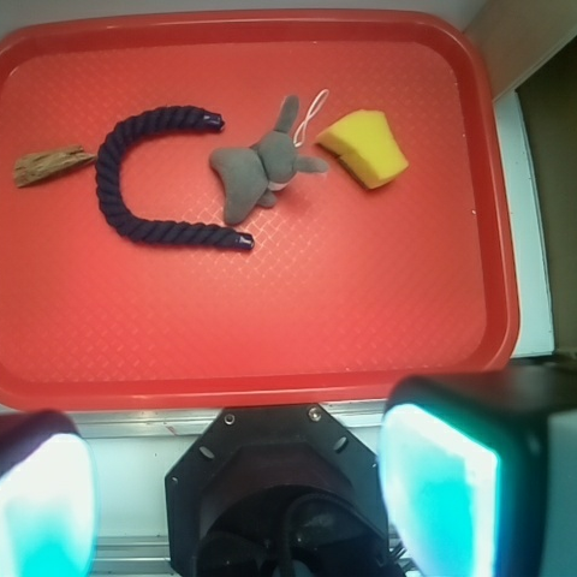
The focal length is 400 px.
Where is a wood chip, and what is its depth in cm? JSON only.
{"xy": [52, 166], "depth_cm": 28.6}
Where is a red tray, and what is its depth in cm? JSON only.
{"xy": [236, 350], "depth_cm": 28.9}
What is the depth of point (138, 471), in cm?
28.4
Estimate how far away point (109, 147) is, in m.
0.29
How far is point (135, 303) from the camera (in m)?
0.29
